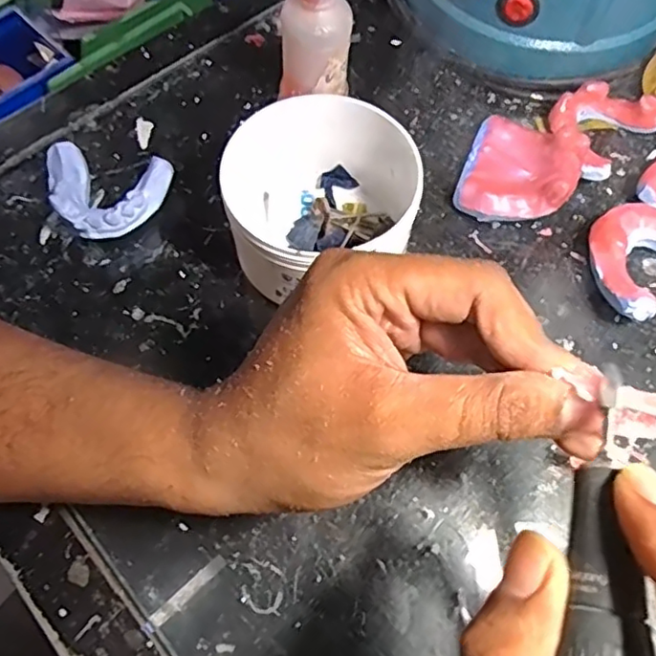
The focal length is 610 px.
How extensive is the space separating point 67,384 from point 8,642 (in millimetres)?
353

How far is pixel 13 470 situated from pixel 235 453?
0.284ft

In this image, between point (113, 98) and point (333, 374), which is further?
point (113, 98)

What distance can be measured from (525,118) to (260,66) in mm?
169

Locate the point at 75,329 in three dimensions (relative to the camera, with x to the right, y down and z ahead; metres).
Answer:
(-0.130, 0.001, 0.314)

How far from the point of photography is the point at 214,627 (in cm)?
25.3

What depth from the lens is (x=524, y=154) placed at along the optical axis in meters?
0.34

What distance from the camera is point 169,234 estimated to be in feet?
1.11

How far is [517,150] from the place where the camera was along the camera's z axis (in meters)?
0.35

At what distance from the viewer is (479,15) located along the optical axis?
353 millimetres

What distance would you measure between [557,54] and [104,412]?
1.035 ft

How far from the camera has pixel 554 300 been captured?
0.32 metres

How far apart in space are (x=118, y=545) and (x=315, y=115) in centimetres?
22.4

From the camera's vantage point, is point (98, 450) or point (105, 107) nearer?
point (98, 450)

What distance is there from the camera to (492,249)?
33.6 centimetres

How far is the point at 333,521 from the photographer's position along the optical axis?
0.27 metres

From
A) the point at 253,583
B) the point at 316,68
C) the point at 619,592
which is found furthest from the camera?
the point at 316,68

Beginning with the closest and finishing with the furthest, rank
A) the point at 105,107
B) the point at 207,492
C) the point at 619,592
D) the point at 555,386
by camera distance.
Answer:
the point at 619,592
the point at 555,386
the point at 207,492
the point at 105,107

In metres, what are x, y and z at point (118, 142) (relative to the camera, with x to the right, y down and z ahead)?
(-0.125, -0.110, 0.363)

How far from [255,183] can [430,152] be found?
0.11m

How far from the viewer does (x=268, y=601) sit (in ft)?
0.84

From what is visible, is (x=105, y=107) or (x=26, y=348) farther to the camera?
(x=105, y=107)

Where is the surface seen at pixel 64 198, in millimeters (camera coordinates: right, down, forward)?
(-139, -68, 322)
